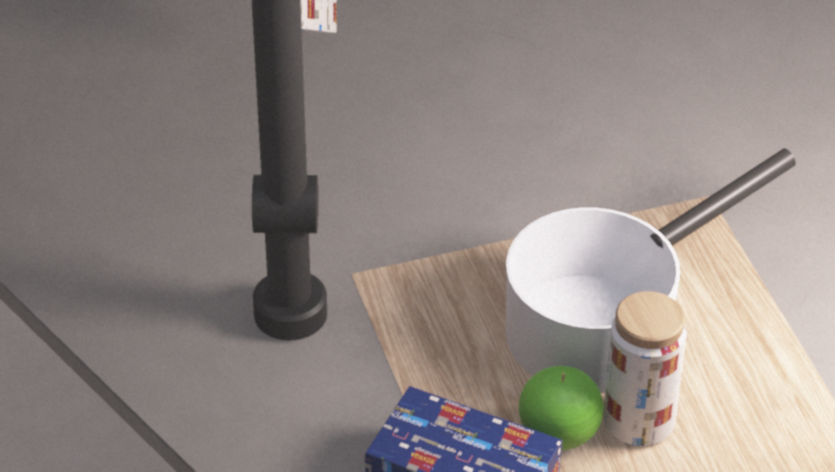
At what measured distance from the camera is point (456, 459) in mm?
2083

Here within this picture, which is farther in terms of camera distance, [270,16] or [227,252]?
[227,252]

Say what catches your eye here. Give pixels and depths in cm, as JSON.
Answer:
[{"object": "pot", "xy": [600, 272], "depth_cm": 233.6}]

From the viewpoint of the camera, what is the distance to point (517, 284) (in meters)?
2.291

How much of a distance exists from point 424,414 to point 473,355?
0.156m

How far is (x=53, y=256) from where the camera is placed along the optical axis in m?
2.365

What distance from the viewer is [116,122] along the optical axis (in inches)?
99.25

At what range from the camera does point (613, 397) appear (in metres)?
2.147

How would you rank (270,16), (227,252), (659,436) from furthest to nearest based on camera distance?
(227,252) → (659,436) → (270,16)

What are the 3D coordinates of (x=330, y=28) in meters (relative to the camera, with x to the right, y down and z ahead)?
(-0.095, -0.226, 2.460)

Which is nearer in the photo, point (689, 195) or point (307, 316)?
point (307, 316)

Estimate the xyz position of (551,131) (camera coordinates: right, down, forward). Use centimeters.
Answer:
(14.9, -11.7, 251.4)

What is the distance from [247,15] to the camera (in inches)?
104.82

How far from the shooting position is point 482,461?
2.082 meters

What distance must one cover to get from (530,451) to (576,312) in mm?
251

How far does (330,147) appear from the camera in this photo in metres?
2.492

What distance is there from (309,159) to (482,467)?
52.9 centimetres

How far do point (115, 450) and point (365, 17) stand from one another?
1.017m
